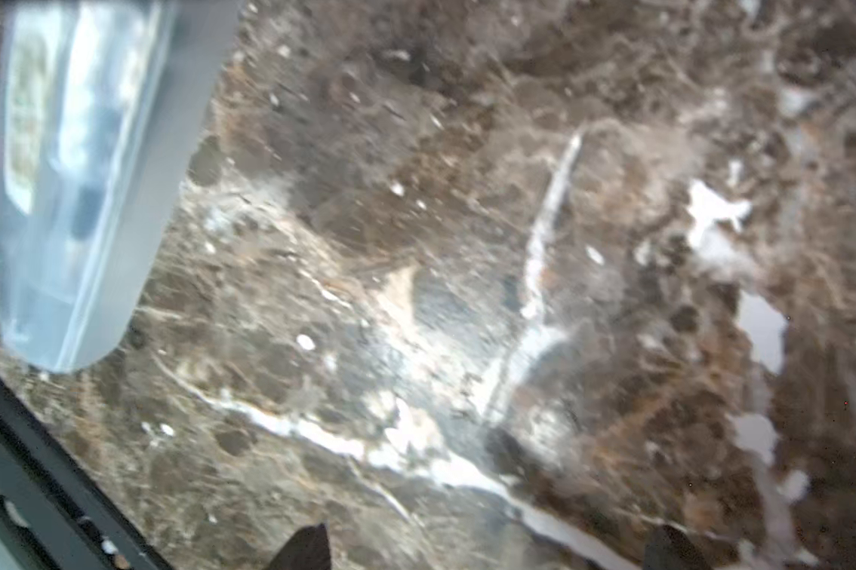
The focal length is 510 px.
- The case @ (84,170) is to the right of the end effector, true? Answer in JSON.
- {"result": false}
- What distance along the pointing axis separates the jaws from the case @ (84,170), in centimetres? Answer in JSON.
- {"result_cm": 1.1}
